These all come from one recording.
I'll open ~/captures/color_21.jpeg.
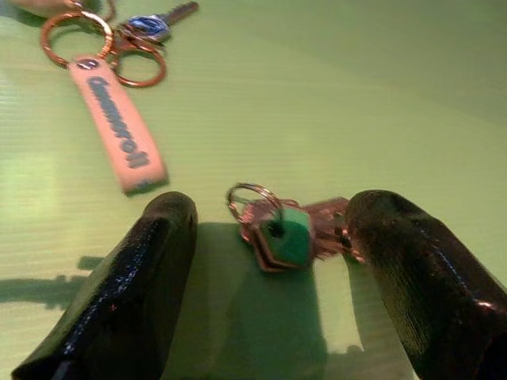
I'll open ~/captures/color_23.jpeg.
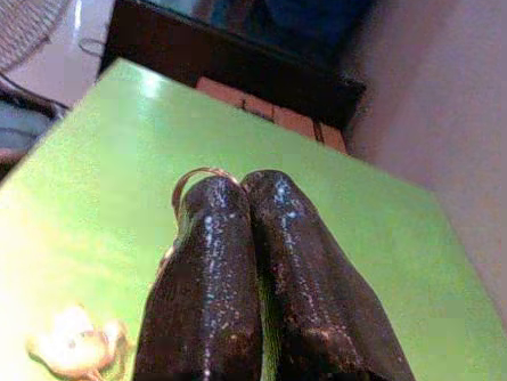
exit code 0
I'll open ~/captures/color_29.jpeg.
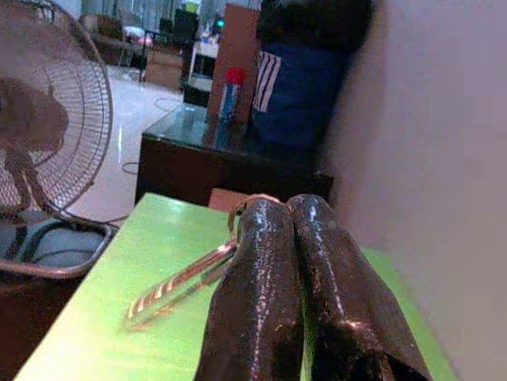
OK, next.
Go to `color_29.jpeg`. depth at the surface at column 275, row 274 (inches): 2.6
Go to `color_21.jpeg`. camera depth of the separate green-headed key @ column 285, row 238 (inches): 4.0
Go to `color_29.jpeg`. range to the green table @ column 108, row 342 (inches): 13.8
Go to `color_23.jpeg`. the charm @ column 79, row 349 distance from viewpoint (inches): 9.1
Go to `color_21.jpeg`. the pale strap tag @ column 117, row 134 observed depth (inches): 4.2
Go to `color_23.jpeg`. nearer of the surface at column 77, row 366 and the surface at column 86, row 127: surface at column 77, row 366
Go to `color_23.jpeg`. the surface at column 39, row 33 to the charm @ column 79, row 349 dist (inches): 21.8
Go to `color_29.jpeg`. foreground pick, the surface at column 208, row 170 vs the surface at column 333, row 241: surface at column 333, row 241
